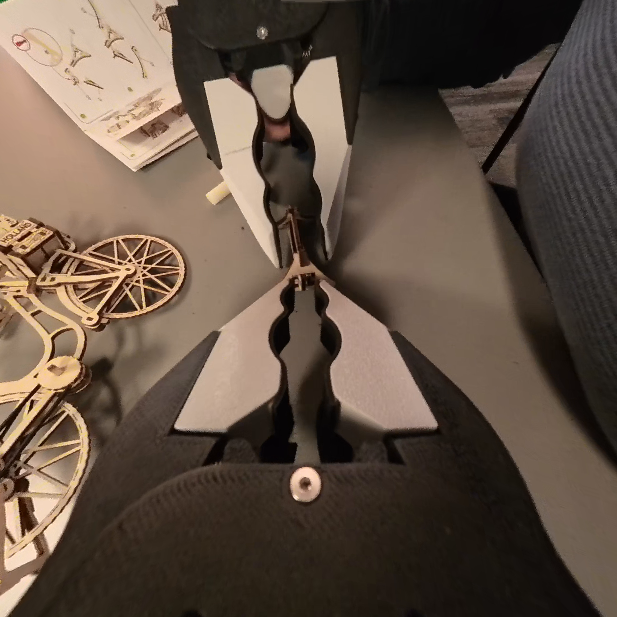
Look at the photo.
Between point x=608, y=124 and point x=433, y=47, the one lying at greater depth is point x=433, y=47.
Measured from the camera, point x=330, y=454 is 13.4 centimeters away.
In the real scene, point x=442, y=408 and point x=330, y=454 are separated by 8.4 centimeters, point to point.
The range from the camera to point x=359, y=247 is 18.2 centimeters.
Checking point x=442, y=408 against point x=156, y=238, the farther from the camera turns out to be point x=156, y=238.
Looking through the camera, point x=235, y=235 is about 19.1 centimeters away.
